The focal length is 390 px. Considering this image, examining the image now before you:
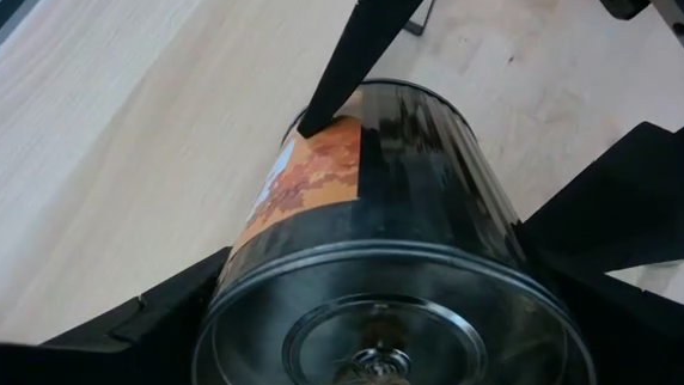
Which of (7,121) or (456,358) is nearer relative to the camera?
(456,358)

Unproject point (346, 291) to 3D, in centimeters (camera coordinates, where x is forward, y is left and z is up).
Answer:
(6.6, -0.1, -1.7)

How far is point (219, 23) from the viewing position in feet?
0.82

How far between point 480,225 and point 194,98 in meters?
0.21

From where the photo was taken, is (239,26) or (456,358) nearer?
(456,358)

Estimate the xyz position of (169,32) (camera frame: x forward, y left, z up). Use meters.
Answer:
(0.247, 0.112, 0.104)

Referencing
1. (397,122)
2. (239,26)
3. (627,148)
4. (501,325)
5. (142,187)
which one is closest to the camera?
(501,325)

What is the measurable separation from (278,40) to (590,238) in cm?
21.0

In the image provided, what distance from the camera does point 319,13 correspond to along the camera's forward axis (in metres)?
0.25

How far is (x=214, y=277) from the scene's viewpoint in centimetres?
8.4

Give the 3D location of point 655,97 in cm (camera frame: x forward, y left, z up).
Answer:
(39.2, -31.7, 9.6)

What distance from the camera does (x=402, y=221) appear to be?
6.4 centimetres

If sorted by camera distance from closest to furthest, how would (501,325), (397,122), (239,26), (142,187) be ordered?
(501,325) → (397,122) → (142,187) → (239,26)

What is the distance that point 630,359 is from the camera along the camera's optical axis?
66mm

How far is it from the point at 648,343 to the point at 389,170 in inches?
2.05

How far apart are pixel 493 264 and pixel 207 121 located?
0.21 m

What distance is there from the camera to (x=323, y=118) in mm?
103

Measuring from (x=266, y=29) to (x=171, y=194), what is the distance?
0.12 metres

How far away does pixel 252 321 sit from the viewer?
70 mm

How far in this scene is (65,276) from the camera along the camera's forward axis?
0.707 ft

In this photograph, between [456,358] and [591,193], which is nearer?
[456,358]

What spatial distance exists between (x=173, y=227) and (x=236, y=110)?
8.0 centimetres

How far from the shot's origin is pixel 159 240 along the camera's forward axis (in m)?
0.22
